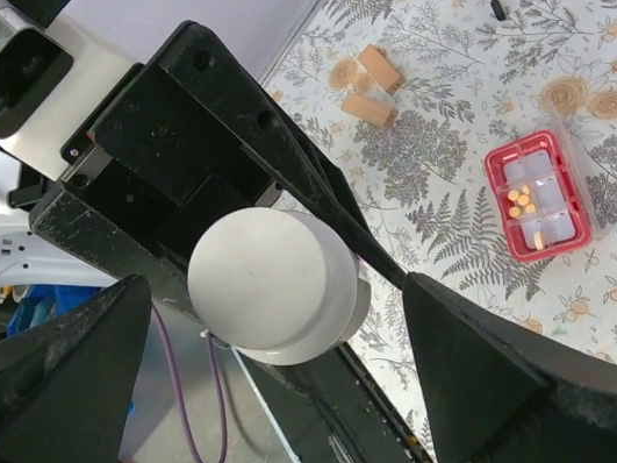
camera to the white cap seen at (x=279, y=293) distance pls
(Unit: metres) About 0.136 metres.
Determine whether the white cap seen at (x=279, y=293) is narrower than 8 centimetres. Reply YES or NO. YES.
